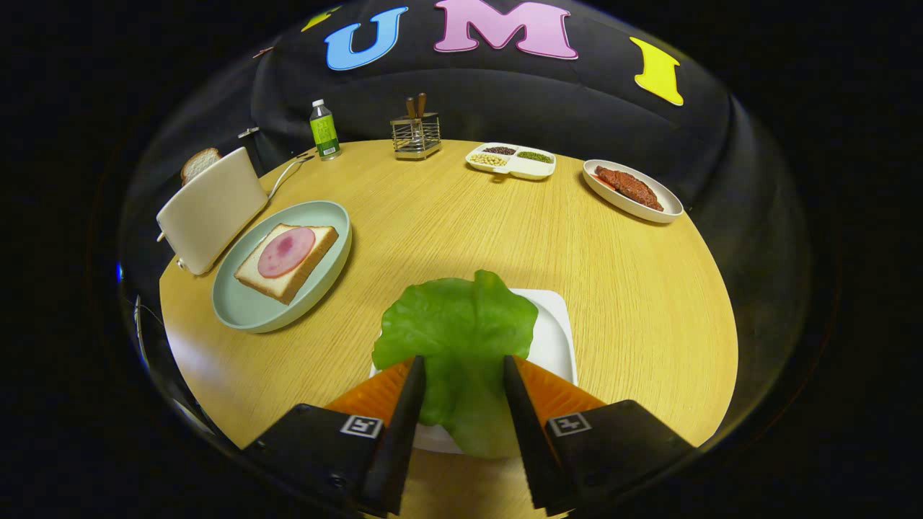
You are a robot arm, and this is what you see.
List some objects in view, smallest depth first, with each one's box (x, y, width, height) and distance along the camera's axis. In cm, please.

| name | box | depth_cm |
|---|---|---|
| white divided dish | [413, 289, 165, 165] | 15.1 |
| bread slice | [234, 223, 104, 82] | 17.4 |
| pink ham slice | [257, 227, 59, 51] | 20.3 |
| cooked meat piece | [596, 166, 67, 45] | 31.4 |
| white divided dish | [465, 142, 91, 38] | 35.9 |
| green bottle | [309, 99, 33, 62] | 38.7 |
| metal wire basket | [390, 112, 52, 47] | 39.6 |

